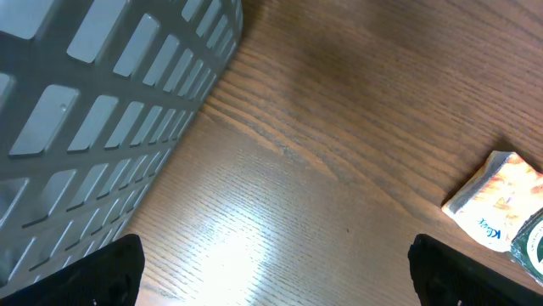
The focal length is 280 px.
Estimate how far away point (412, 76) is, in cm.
26.2
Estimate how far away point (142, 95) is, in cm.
15.4
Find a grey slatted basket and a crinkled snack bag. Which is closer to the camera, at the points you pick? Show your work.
Grey slatted basket: at (114, 63), depth: about 11.5 cm
Crinkled snack bag: at (498, 199), depth: about 23.1 cm
Comparison: 11.5 < 23.1
Closer to the camera: grey slatted basket
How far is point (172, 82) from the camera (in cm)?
18.1
